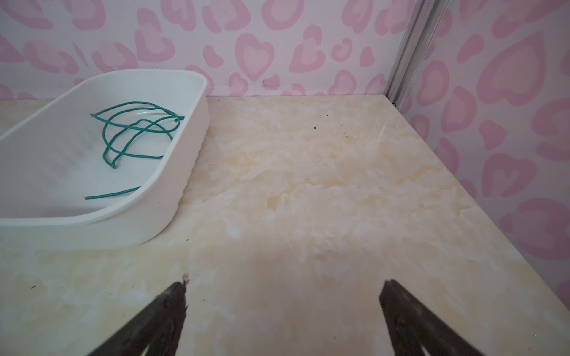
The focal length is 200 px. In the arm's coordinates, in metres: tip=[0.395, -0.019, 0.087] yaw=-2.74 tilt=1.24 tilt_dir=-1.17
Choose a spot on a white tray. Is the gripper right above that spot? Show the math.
White tray: pixel (54, 169)
Going straight down, the gripper lands at: (280, 328)
Offset right in the image ≈ -0.252 m
Offset up in the image ≈ 0.134 m
Image right, in the arm's axes = (cos(yaw), sin(yaw)) = (cos(-2.74), sin(-2.74)) = (-0.920, -0.391)
Image up, in the arm's axes = (-sin(yaw), cos(yaw)) = (0.391, -0.920)
Move = offset right × image right + offset up × image up = -0.252 × (-0.920, -0.391) + 0.134 × (0.391, -0.920) = (0.284, -0.025) m
Target = tip + move = (0.395, -0.019) + (0.284, -0.025) = (0.679, -0.044) m
Length of the move = √(0.284² + (-0.025)²) = 0.285 m
Lined up (within 0.02 m)? 0.285 ≥ 0.02, so no
